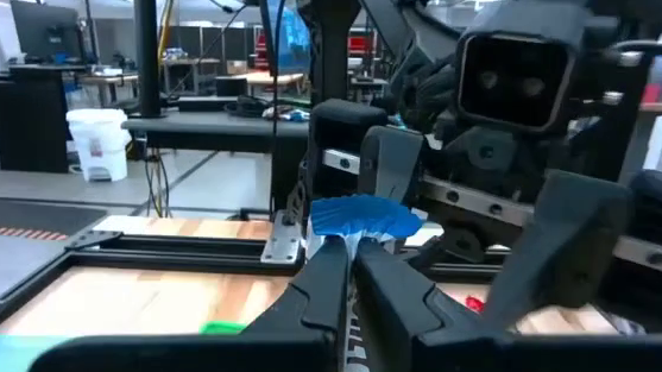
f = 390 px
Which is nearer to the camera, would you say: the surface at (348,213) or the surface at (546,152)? The surface at (348,213).
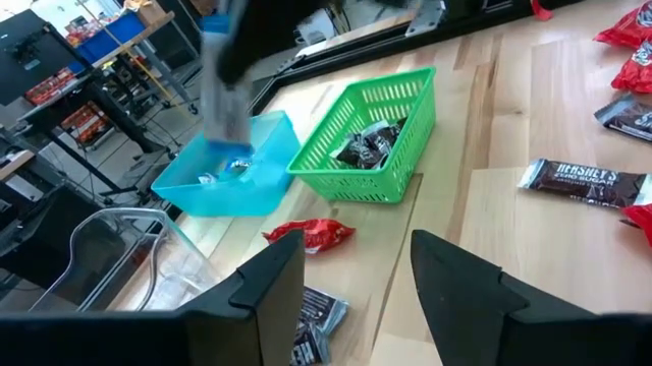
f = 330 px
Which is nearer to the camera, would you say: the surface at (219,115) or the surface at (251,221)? The surface at (219,115).
